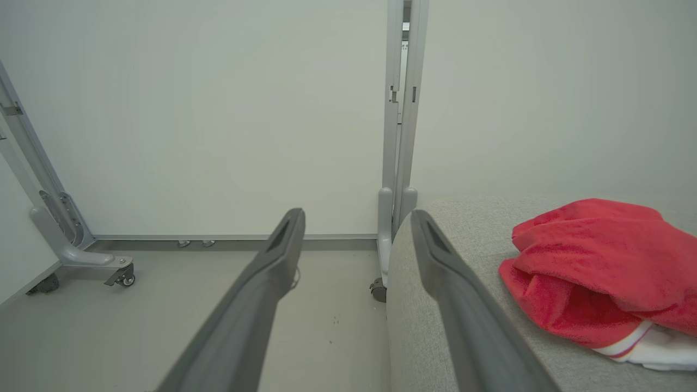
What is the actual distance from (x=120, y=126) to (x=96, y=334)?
52.2 centimetres

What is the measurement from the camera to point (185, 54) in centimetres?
60.2

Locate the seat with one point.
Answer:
[436,321]

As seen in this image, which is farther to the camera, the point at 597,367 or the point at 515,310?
the point at 515,310

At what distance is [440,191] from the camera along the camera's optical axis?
0.741 meters

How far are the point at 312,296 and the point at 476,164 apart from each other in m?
0.552

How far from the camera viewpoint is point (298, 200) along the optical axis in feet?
2.532

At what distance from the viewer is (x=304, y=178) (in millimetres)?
740

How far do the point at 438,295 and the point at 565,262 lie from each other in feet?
0.623

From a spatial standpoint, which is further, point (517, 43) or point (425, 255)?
point (517, 43)

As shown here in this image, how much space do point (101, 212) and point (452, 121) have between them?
1057 mm

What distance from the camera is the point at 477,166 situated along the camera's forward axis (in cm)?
70.4

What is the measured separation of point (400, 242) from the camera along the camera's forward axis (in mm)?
467

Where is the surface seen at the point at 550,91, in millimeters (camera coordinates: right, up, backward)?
(474, 243, -610)

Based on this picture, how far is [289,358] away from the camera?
56.7 centimetres

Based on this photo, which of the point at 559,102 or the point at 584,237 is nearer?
the point at 584,237

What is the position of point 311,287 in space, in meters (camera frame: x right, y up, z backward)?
(-0.098, -0.252, -0.735)

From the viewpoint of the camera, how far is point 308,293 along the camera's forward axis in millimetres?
718
